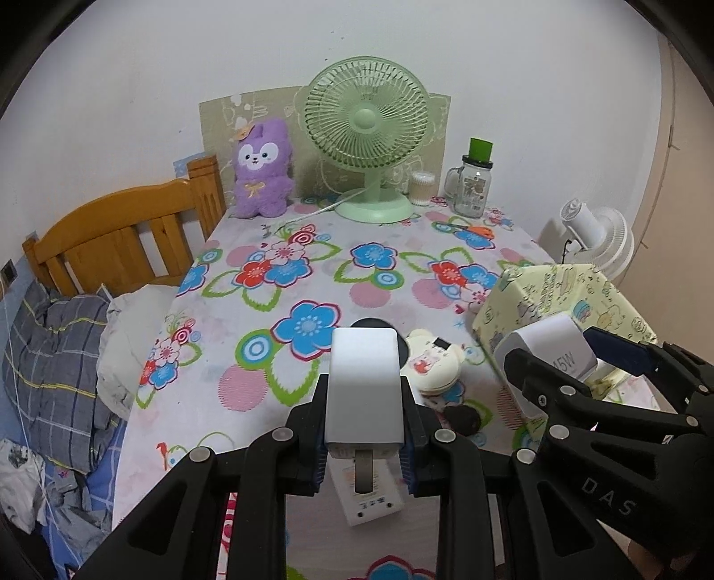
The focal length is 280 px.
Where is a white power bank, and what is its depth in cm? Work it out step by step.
Pixel: (363, 383)
Edges: (326, 409), (403, 413)
Size in pixels = sqrt((403 - 326)^2 + (413 - 409)^2) = 77 px
Actual size: about 2.5 cm
Distance = focal length * actual size / size in pixels = 280 * 2.5 / 77 = 9.1 cm
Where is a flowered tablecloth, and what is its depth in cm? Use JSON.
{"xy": [285, 277], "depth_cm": 39.0}
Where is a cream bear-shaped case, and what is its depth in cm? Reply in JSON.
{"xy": [430, 364], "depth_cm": 27.5}
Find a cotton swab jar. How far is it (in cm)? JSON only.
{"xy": [422, 188], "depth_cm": 58.2}
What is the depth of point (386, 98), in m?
0.33
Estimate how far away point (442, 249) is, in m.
0.46
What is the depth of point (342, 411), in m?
0.09
